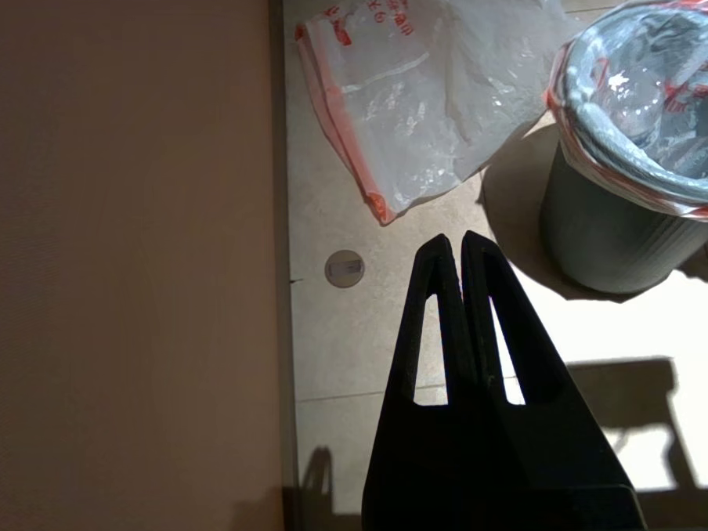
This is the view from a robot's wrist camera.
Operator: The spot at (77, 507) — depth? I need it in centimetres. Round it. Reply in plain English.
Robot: By my estimate, the spot at (77, 507) is 27 centimetres from the camera.
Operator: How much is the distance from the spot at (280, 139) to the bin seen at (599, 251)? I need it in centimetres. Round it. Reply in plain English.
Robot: The spot at (280, 139) and the bin seen at (599, 251) are 53 centimetres apart.
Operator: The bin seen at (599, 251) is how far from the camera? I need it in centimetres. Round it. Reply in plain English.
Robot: The estimated depth of the bin seen at (599, 251) from the camera is 61 centimetres.
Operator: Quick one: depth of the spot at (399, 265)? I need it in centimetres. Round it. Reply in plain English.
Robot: The spot at (399, 265) appears at a camera distance of 79 centimetres.
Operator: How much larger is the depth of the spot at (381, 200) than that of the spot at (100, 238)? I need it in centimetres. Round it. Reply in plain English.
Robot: The distance from the camera to the spot at (381, 200) minus the distance to the spot at (100, 238) comes out to 50 centimetres.
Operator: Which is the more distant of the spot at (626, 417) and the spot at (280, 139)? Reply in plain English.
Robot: Between the spot at (626, 417) and the spot at (280, 139), the greater distance from the camera belongs to the spot at (280, 139).
